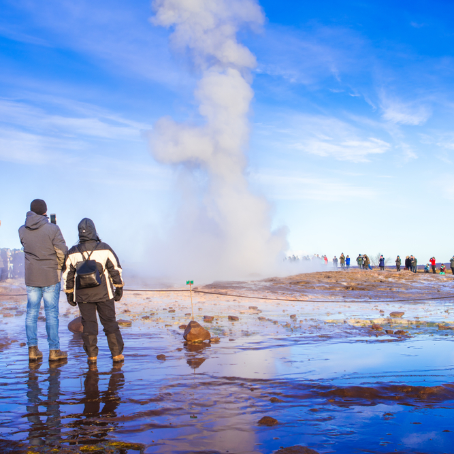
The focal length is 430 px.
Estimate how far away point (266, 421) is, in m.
3.717
